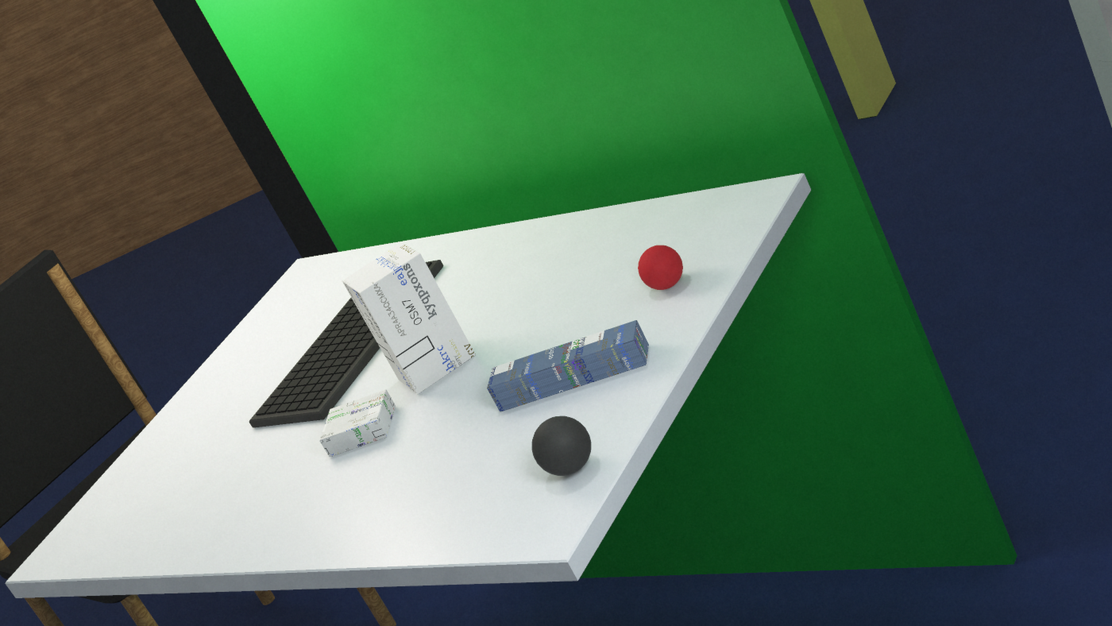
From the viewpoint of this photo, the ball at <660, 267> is 2.34 meters away.
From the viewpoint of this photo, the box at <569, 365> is 2.25 meters away.
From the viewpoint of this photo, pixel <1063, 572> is 2.82 meters away.
